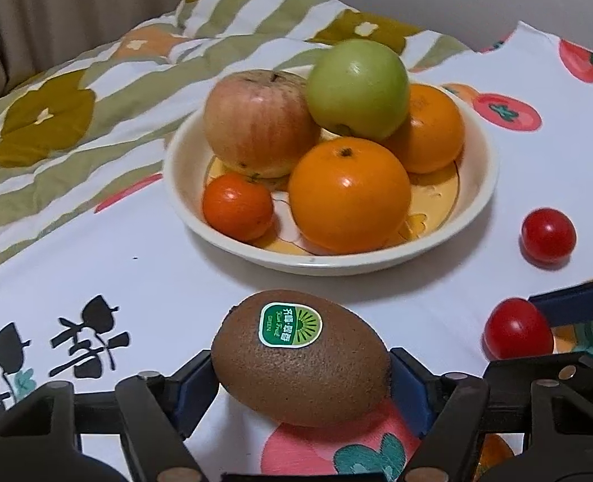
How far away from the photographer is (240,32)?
93.1cm

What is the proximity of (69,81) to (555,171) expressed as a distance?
87.2 centimetres

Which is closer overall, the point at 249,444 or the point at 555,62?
the point at 249,444

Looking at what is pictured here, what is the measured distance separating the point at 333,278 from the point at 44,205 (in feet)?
1.90

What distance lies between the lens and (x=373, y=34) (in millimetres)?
792

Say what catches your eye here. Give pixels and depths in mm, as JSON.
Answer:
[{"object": "cream bowl", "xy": [478, 188], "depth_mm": 215}, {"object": "brown kiwi", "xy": [301, 365], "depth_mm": 129}]

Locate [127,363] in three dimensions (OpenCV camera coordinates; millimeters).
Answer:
(-86, 61, 195)

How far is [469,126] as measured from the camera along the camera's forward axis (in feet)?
0.82

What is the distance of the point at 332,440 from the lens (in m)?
0.16

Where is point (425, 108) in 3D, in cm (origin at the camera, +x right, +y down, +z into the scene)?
(7.5, -7.9, 23.0)

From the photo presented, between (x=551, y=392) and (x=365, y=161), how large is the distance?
13.7 centimetres

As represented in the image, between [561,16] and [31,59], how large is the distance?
1.34 meters

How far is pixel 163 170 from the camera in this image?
23.8 centimetres

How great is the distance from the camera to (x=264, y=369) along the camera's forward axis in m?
0.13

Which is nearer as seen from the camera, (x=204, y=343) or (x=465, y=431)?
(x=465, y=431)

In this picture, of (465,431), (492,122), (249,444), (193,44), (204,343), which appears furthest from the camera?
(193,44)

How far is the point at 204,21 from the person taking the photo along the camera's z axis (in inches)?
38.22

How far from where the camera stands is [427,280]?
212mm
